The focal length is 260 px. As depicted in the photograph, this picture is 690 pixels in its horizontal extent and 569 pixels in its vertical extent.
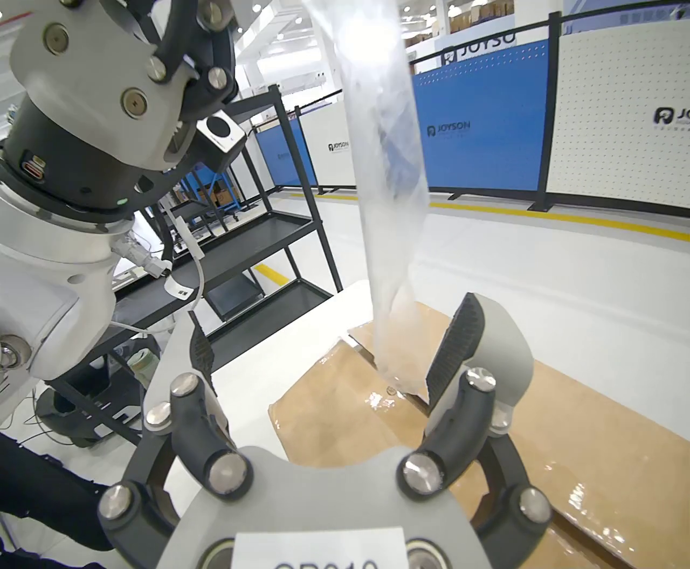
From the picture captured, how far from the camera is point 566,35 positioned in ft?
4.056

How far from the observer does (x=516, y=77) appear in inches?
59.94

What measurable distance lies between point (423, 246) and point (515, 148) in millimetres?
964

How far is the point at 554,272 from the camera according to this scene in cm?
133.4

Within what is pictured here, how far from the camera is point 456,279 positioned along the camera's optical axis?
1.491 metres

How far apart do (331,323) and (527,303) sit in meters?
1.107

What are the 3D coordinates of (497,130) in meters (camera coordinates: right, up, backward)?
(1.140, 1.112, -1.772)

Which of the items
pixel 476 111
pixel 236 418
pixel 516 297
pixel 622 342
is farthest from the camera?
pixel 476 111

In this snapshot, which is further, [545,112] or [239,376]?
[545,112]

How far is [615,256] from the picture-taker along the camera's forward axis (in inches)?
50.88

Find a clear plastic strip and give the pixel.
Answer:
[385,160]

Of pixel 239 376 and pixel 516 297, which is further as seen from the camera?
pixel 516 297

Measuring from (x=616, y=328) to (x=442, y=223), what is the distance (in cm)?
126.8

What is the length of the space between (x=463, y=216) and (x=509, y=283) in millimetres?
870

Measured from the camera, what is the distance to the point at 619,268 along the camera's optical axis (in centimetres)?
122.4

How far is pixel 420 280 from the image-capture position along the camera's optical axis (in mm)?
1566

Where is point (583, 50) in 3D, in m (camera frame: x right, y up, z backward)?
(1.359, 1.307, -1.229)

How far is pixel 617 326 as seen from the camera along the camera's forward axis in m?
1.006
